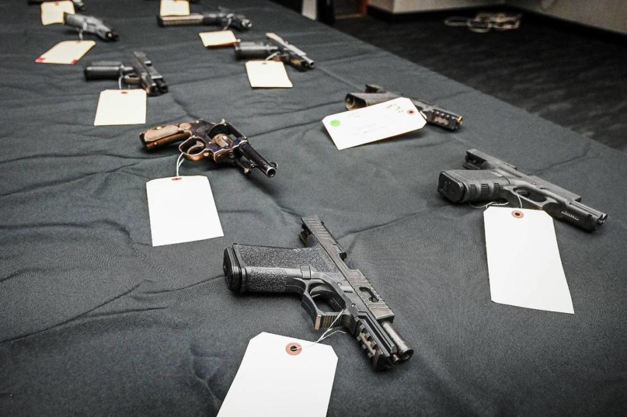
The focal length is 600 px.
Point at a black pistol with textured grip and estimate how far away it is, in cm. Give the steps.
Pixel: (321, 289)
Edges: (233, 244), (412, 349)
Apparent size = √((412 − 233)² + (349 − 244)²) = 208 px
Physical size ≈ 18.4 cm
Depth = focal length × physical size ÷ apparent size = 600 × 18.4 ÷ 208 = 53.1 cm
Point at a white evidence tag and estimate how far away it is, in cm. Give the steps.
Pixel: (525, 259)
Edges: (500, 207), (548, 310)
Apparent size = √((548 − 500)² + (310 − 207)²) = 114 px
Physical size ≈ 11.1 cm
Depth = focal length × physical size ÷ apparent size = 600 × 11.1 ÷ 114 = 58.4 cm
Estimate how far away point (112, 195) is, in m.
0.658
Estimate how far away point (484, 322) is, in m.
0.538
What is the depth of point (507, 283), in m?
0.569
